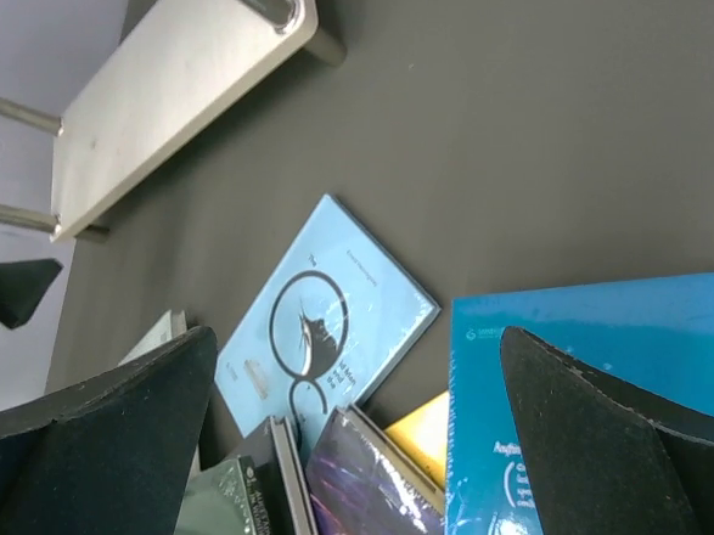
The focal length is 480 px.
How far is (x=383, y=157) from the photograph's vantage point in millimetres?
389

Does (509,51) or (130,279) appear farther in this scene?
(130,279)

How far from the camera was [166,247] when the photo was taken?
1.930 ft

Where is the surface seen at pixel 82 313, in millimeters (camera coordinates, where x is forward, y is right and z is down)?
(717, -410, 68)

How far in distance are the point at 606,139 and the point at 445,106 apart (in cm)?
12.1

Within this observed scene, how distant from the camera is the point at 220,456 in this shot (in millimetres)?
456

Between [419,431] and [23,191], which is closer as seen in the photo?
[419,431]

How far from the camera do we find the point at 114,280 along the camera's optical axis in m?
0.663

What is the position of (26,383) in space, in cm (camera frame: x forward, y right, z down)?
(76.4, -52.7, 18.5)

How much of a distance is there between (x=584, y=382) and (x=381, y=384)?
265mm

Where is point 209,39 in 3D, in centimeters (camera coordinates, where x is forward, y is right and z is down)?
(47.3, -14.5, -22.5)

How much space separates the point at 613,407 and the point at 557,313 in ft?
0.585

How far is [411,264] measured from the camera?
35.4 cm

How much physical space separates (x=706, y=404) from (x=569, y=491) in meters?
0.149

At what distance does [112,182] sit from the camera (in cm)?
56.5

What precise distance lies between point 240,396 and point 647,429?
406 mm

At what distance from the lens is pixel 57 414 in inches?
3.17

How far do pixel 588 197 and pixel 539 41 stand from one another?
0.386ft

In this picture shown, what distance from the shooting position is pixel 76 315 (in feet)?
2.388

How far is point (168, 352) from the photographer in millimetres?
116

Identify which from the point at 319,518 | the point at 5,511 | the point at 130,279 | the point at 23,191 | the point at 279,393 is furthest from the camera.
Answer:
the point at 23,191

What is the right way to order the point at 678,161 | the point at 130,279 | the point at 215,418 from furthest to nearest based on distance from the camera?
the point at 130,279 > the point at 215,418 > the point at 678,161

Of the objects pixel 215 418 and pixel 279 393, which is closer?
pixel 279 393
